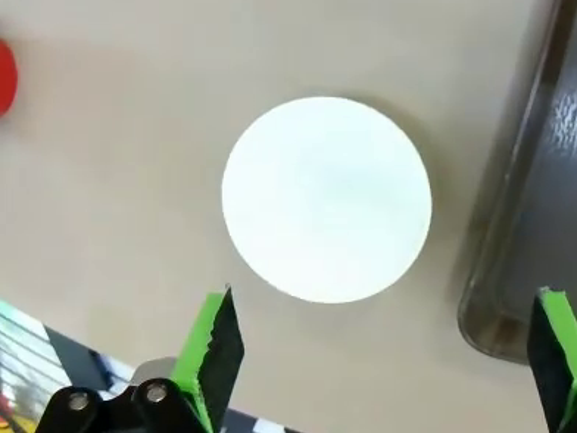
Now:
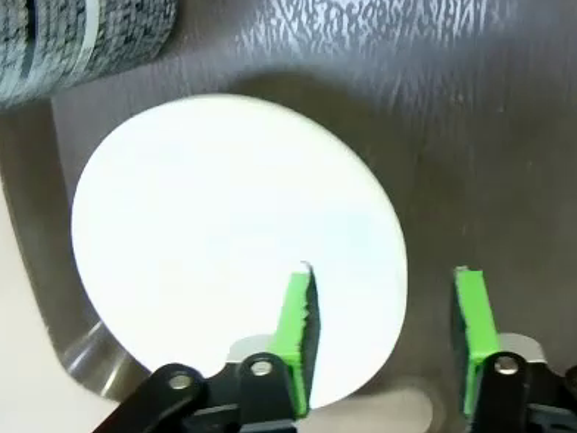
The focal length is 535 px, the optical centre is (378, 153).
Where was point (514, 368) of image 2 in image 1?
on the gripper
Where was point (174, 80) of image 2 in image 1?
out of view
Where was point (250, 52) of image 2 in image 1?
out of view
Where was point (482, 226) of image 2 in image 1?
out of view
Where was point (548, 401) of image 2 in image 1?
on the gripper
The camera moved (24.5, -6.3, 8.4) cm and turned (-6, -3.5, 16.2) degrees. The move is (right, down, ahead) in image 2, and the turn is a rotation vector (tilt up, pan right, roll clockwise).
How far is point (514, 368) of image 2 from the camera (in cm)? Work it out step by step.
Match in image 1: it moves with the camera, so can't triangulate
Depth by eye ≈ 9.7 cm
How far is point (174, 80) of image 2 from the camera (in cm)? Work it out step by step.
Match in image 1: out of view, so can't triangulate
Depth by eye ≈ 19.4 cm
